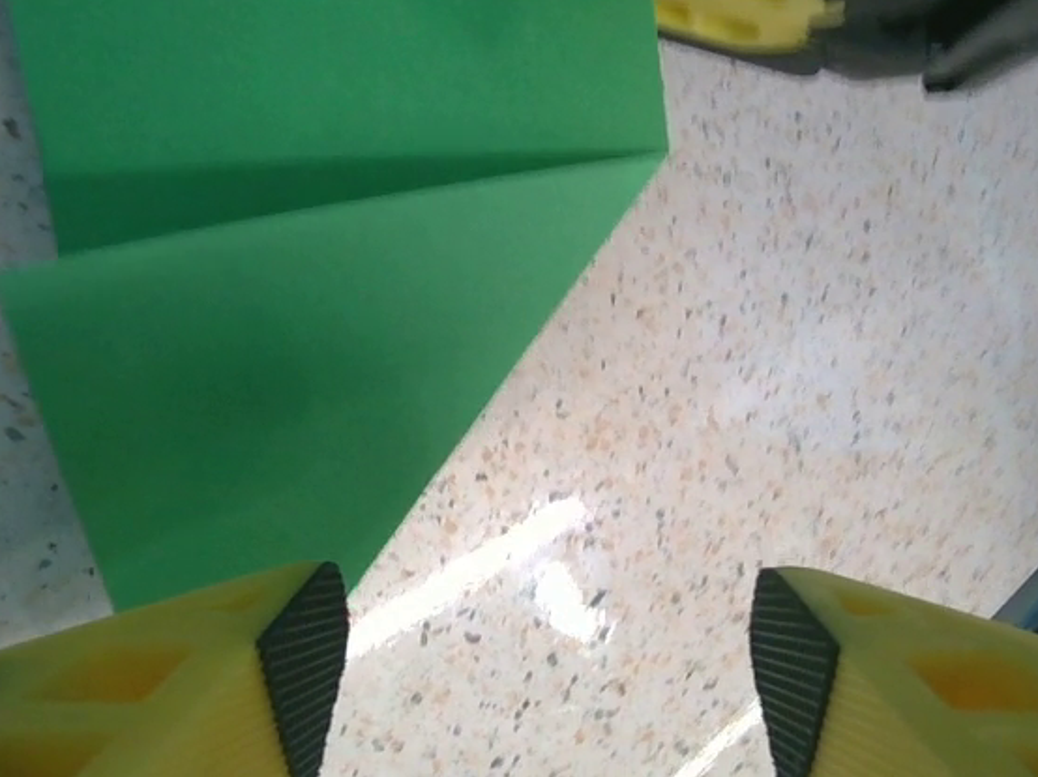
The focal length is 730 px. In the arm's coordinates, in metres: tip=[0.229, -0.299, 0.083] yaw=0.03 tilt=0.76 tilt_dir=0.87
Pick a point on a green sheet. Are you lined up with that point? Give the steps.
Green sheet: pixel (343, 137)
Where the gripper would land, going straight down: (369, 515)
Gap right in the image ~ -0.016 m
Gap up in the image ~ 0.070 m
Image right, in the arm's axes = (cos(yaw), sin(yaw)) = (cos(0.03), sin(0.03)) = (1.000, 0.030)
Image up, in the arm's axes = (-sin(yaw), cos(yaw)) = (-0.030, 1.000)
Move = gap right * image right + gap up * image up = -0.016 * (1.000, 0.030) + 0.070 * (-0.030, 1.000) = (-0.018, 0.070) m
New position = tip + move = (0.229, -0.299) + (-0.018, 0.070) = (0.211, -0.229) m
Length of the move = sqrt((-0.018)**2 + 0.070**2) = 0.072 m
Lined up (within 0.02 m)? 0.072 >= 0.02, so no
